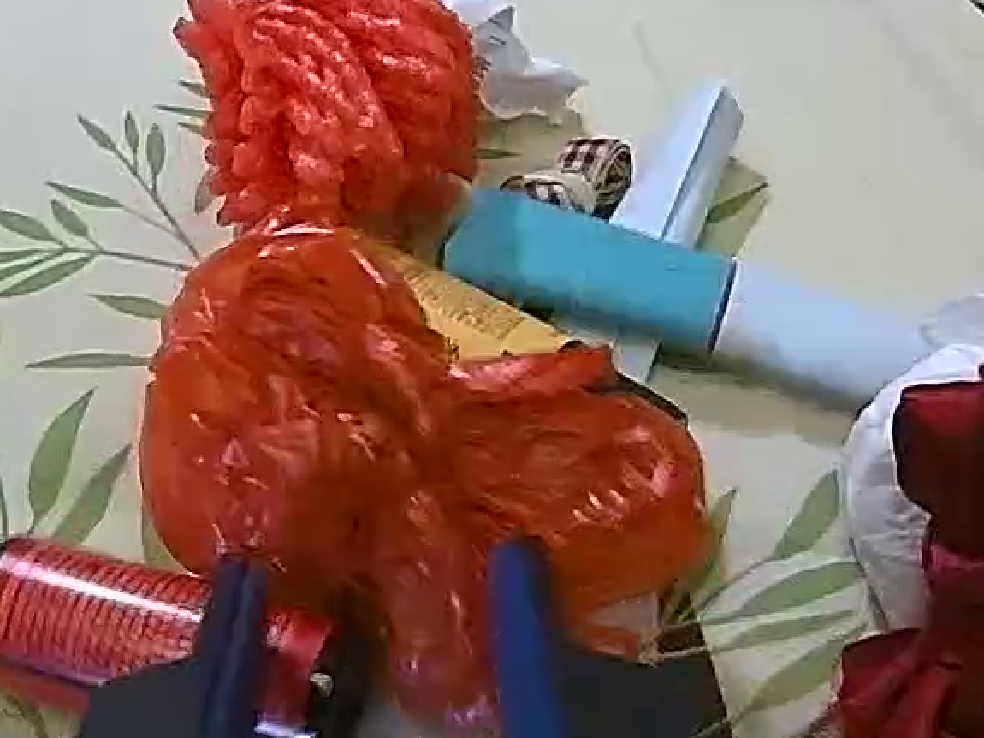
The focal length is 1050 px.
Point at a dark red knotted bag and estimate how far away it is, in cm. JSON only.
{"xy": [976, 716], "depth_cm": 11.1}
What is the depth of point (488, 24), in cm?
22.0
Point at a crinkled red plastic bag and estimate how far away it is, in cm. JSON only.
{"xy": [320, 439], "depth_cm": 13.1}
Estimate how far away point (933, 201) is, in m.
0.21
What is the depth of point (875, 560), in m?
0.14
